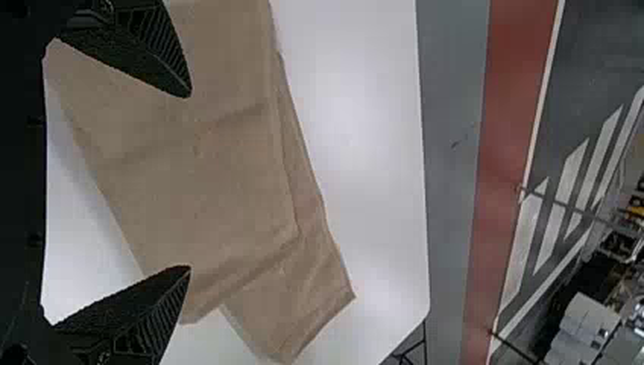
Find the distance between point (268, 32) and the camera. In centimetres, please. 30.8 centimetres
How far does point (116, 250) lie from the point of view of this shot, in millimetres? 309 millimetres
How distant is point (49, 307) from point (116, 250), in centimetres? 7.2 centimetres
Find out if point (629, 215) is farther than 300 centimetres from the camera yes
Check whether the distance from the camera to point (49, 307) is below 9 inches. no
